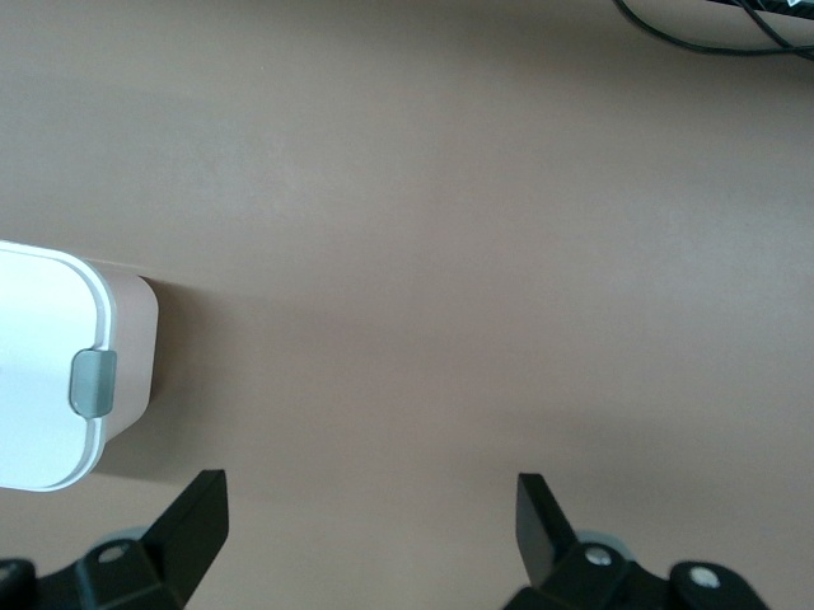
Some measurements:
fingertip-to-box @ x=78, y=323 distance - 0.423 m
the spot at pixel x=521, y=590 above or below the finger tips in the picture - below
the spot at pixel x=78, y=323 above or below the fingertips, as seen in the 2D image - above
